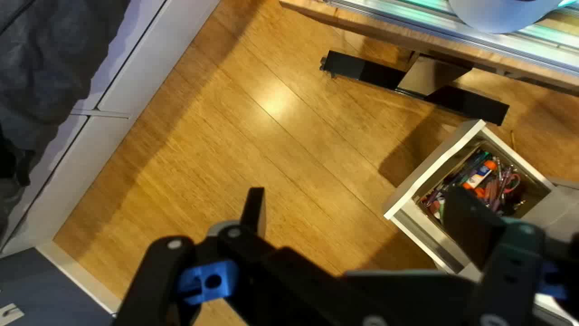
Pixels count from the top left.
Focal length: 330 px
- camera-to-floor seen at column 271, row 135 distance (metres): 1.45
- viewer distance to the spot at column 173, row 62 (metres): 1.48
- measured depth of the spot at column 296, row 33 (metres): 1.38
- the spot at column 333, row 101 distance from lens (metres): 1.38
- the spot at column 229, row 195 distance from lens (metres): 1.51
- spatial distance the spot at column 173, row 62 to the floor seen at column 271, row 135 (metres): 0.55
